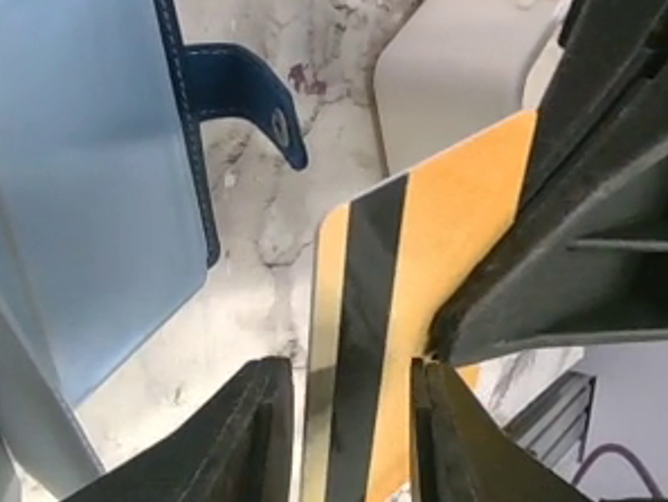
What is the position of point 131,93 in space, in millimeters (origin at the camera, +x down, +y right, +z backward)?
(-35, -45, -200)

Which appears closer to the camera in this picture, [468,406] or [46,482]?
[468,406]

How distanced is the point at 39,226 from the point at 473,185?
0.09 metres

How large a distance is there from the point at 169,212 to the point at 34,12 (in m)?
0.06

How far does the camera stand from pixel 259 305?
29.0 cm

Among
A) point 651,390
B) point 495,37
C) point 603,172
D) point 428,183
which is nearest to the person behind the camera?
point 428,183

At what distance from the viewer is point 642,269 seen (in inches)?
8.09

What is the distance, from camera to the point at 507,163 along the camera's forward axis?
156mm

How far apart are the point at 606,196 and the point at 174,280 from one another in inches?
4.33

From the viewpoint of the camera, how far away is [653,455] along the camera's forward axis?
0.84 m

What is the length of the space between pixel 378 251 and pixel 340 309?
1.1 centimetres

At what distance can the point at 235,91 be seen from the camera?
0.778 ft

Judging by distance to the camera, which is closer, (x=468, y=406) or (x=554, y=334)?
(x=468, y=406)

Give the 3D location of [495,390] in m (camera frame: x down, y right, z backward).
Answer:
(0.092, 0.107, -0.574)

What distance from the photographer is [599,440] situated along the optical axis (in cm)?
86.8

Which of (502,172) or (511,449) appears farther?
(502,172)

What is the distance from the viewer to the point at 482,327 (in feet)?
0.54

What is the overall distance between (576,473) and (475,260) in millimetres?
783

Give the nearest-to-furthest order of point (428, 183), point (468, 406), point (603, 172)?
point (468, 406), point (428, 183), point (603, 172)

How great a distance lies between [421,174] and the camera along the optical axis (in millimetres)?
138

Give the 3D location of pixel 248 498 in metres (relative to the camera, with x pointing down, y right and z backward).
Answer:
(0.031, -0.010, -0.109)

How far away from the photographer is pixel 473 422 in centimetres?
11.0
